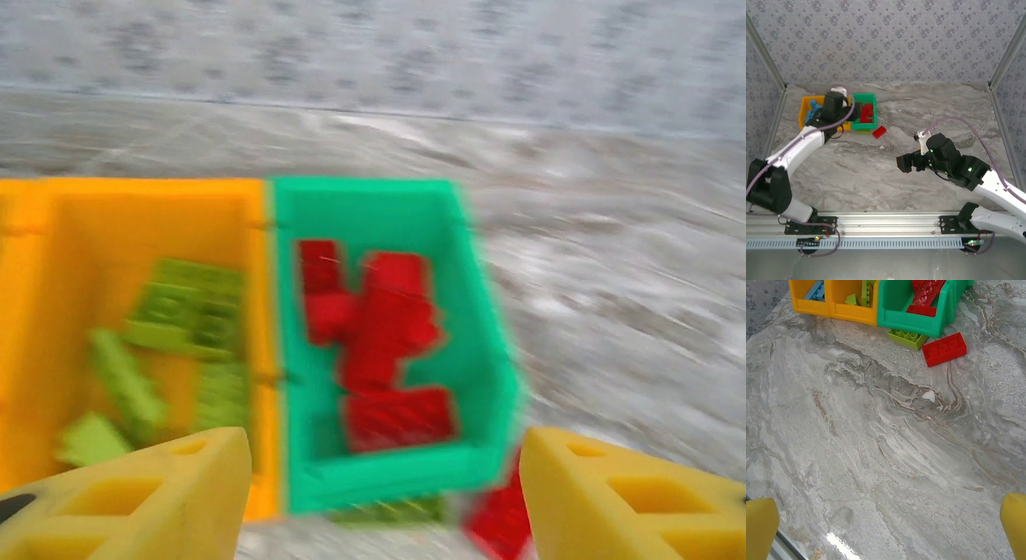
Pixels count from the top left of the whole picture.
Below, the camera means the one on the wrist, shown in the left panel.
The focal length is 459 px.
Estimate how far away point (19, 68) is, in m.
0.376
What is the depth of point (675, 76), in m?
0.453
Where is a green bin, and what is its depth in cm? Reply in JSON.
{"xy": [384, 479], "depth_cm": 23.7}
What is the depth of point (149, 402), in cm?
23.9
